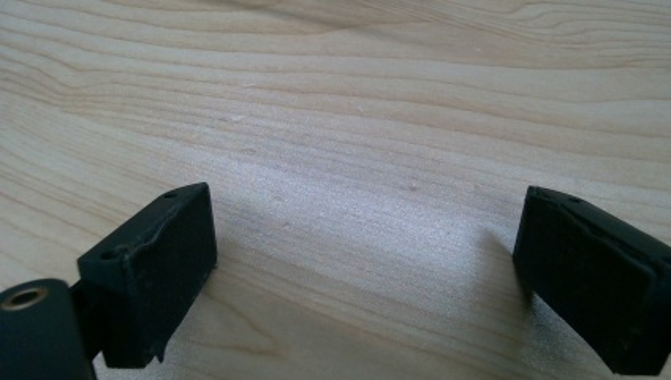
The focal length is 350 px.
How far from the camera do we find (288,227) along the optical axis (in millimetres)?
103

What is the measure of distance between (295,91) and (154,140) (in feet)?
0.17

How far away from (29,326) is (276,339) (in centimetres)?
5.3

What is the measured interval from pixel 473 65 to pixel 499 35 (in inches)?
0.84

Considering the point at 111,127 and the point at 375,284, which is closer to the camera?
the point at 375,284

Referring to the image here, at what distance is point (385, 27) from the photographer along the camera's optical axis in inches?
5.53

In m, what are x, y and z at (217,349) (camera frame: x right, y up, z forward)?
(-0.030, -0.041, 0.088)

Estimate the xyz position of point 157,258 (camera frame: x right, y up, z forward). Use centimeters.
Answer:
(-3.3, -1.3, 6.4)

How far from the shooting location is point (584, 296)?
2.69 inches

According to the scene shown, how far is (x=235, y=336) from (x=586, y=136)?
129 mm

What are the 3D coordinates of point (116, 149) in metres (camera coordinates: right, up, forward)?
(-0.073, 0.013, 0.115)

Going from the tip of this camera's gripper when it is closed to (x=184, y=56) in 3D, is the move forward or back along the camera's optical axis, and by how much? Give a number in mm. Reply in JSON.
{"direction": "forward", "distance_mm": 21}

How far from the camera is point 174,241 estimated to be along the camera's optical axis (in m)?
0.07

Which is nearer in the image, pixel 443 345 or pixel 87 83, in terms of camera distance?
pixel 443 345

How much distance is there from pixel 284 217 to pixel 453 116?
0.07m

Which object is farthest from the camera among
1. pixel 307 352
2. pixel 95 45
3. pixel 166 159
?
pixel 95 45

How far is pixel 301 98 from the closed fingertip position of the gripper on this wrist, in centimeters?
4.6

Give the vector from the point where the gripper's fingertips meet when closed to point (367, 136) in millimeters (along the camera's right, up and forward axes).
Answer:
(2, 24, 4)

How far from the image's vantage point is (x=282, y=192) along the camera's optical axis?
108 mm

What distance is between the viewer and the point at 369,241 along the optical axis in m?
0.10

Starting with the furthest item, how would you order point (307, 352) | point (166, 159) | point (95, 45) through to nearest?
point (95, 45)
point (166, 159)
point (307, 352)

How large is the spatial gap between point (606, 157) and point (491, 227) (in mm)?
50

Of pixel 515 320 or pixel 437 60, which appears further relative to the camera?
pixel 437 60

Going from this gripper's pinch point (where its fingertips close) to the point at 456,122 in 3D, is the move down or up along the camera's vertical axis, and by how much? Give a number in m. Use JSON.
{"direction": "up", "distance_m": 0.030}

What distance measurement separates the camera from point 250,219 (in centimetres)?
10.4

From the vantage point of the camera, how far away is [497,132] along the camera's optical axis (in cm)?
11.8

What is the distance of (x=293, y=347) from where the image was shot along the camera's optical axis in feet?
0.29
